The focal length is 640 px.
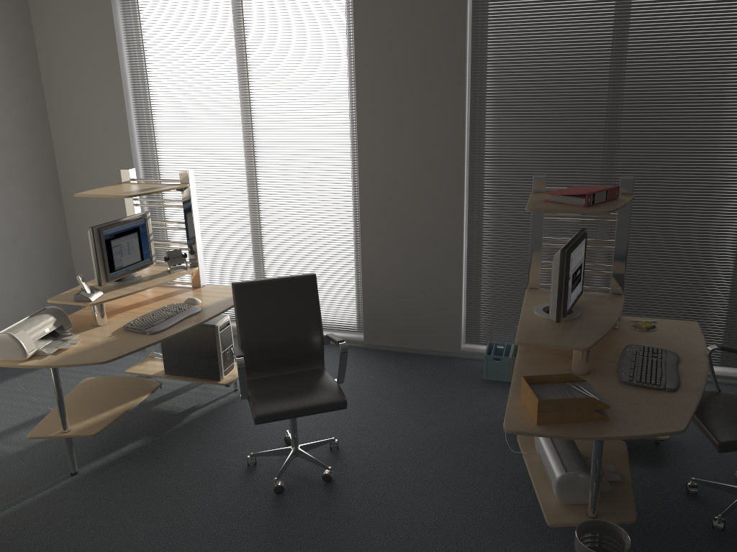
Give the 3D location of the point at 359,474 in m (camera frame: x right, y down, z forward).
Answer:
(-0.05, 1.12, 3.59)

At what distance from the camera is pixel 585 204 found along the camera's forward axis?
3.24 m

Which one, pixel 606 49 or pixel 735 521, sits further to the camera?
pixel 606 49

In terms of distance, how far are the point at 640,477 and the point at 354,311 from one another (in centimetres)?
253

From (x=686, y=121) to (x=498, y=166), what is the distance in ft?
4.06

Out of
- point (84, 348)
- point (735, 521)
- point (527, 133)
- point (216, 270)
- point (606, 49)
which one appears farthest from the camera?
point (216, 270)

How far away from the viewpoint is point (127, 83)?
5.27 m

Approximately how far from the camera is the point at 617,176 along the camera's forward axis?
4.38m

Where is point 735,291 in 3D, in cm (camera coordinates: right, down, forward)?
(252, 11, 438)

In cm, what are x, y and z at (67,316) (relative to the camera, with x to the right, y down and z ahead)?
(-178, 24, 376)

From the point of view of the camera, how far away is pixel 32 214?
5.41 m

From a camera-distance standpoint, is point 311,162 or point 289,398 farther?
point 311,162

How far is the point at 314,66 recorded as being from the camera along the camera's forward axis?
16.0 ft

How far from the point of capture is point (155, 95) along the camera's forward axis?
5363mm

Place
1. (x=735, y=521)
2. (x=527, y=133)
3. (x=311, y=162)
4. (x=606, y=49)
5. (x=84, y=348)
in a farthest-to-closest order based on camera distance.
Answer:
(x=311, y=162), (x=527, y=133), (x=606, y=49), (x=84, y=348), (x=735, y=521)

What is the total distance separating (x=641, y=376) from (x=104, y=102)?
181 inches

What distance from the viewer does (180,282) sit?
4.62 meters

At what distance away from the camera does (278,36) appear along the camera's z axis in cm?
478

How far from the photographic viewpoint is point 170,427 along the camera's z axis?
13.6 feet

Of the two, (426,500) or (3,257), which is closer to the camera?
(426,500)

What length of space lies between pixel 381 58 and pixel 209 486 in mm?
3058

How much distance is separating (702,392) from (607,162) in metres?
1.99

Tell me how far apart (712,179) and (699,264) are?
0.59 meters
